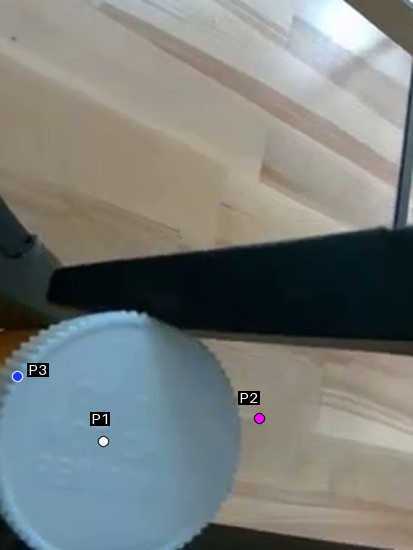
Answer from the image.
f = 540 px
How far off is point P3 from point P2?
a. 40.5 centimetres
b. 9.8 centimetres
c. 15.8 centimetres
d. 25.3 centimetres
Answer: d. 25.3 centimetres
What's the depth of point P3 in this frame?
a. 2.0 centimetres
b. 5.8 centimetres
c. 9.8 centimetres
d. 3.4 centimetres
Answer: b. 5.8 centimetres
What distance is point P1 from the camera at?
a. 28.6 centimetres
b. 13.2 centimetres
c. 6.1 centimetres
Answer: c. 6.1 centimetres
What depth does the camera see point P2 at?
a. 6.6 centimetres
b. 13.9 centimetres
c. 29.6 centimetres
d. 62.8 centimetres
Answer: c. 29.6 centimetres
